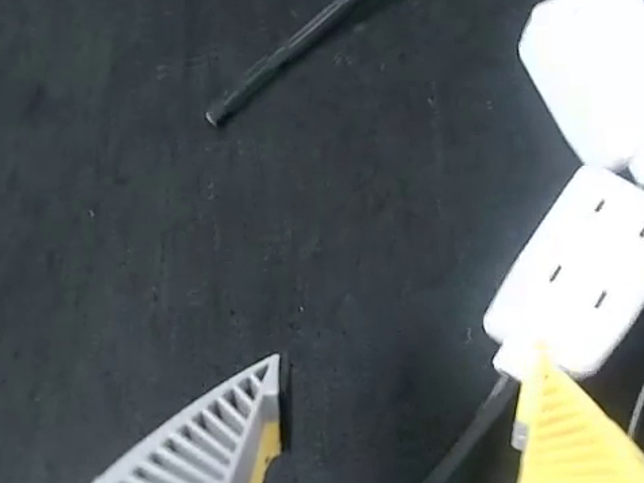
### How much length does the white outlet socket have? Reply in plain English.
It's about 5.8cm long.

